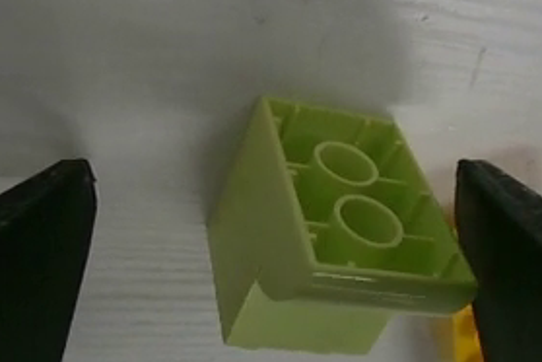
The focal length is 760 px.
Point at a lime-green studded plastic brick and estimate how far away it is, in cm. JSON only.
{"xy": [329, 238], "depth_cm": 12.6}
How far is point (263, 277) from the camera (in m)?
0.13
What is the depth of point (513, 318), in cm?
10.9
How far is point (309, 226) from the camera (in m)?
0.13
